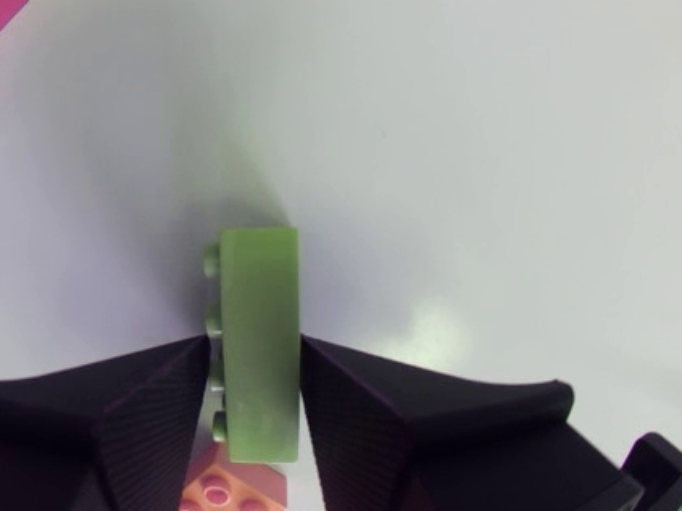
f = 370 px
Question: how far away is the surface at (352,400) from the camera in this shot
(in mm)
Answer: The surface at (352,400) sits about 65 mm away.

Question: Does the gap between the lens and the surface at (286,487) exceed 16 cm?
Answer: no

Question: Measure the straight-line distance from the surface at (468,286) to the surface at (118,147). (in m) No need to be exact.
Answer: About 0.13 m.

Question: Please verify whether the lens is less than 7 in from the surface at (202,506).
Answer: yes

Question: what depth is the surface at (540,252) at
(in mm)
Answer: That's 133 mm.

